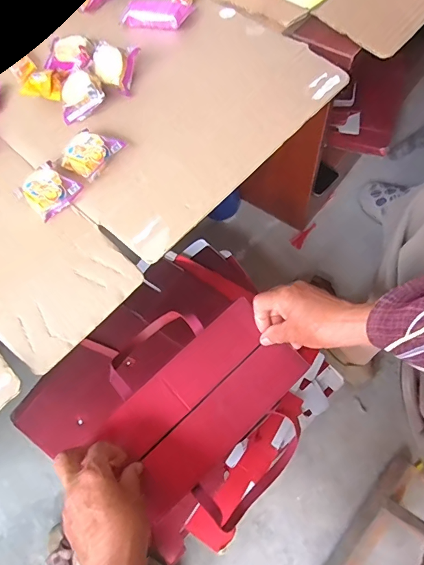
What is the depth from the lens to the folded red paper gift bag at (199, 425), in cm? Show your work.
Edge pixels: (149, 509), (307, 363)
Physical span parallel to the image plane ≈ 25.4 cm
Span in the image = √((307 − 149)² + (509 − 363)²) = 215 px
Focal length ≈ 400 px
Depth = focal length × physical span ÷ span in the image = 400 × 25.4 ÷ 215 = 47.3 cm
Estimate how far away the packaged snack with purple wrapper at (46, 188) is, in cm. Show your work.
Edge pixels: (42, 219), (79, 182)
Physical span parallel to the image plane ≈ 5.4 cm
Span in the image = √((79 − 42)² + (219 − 182)²) = 52 px
Depth = focal length × physical span ÷ span in the image = 400 × 5.4 ÷ 52 = 41.5 cm
